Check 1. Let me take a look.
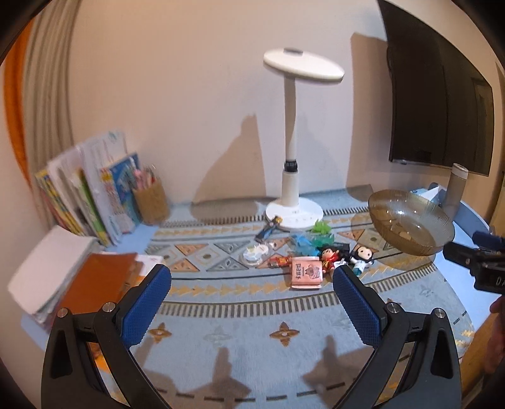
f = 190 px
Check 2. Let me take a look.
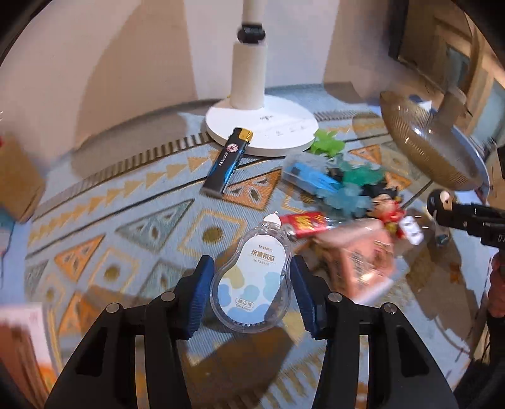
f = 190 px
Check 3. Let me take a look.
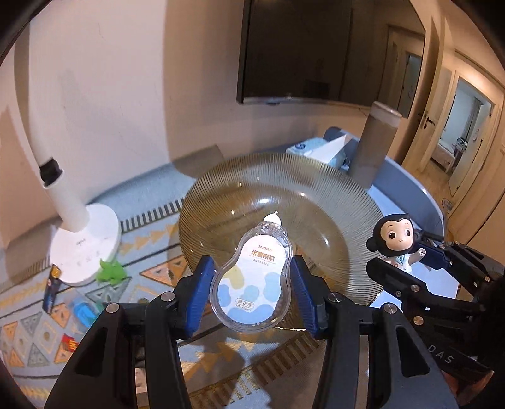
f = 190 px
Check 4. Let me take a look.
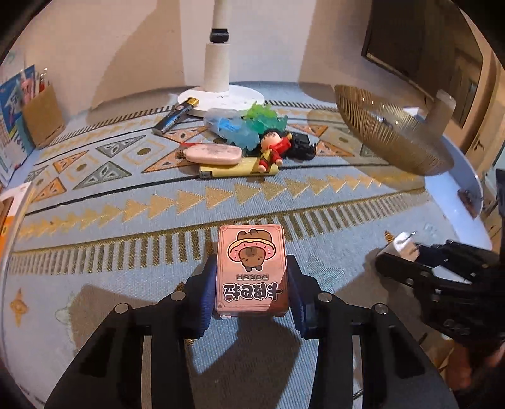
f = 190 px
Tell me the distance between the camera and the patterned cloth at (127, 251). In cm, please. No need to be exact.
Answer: 13
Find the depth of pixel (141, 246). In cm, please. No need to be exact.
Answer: 13
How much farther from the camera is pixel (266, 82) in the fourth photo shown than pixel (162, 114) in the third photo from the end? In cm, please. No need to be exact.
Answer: 12
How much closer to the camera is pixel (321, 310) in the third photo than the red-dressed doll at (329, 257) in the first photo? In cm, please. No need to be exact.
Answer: 27
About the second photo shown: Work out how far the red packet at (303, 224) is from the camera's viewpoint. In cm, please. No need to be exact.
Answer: 16
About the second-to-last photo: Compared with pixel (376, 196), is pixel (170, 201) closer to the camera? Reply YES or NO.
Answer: YES
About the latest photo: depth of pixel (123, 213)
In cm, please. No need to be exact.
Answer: 15
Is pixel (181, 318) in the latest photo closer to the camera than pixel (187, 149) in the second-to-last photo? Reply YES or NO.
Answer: YES
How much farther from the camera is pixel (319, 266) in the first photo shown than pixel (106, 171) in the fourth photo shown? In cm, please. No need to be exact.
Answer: 14
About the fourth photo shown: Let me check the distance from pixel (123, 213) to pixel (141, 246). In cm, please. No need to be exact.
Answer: 4
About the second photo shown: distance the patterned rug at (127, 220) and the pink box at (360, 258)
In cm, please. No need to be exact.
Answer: 21
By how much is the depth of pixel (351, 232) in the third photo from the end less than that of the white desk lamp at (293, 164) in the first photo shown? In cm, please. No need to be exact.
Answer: 34
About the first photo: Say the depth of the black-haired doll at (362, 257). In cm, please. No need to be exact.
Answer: 33
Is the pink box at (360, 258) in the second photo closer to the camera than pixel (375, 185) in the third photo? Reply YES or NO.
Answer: YES
